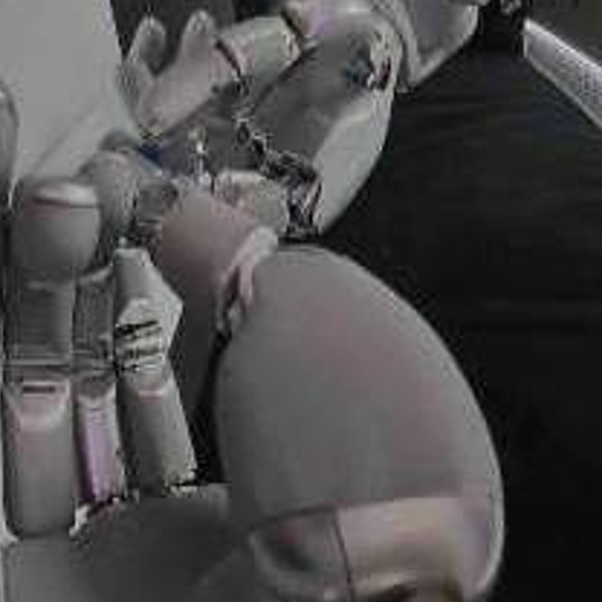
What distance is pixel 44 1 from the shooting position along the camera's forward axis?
0.158 m

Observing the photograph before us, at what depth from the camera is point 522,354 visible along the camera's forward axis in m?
1.014

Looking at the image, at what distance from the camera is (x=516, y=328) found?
107.2cm

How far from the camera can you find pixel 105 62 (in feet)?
0.766

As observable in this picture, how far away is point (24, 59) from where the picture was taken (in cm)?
14.9
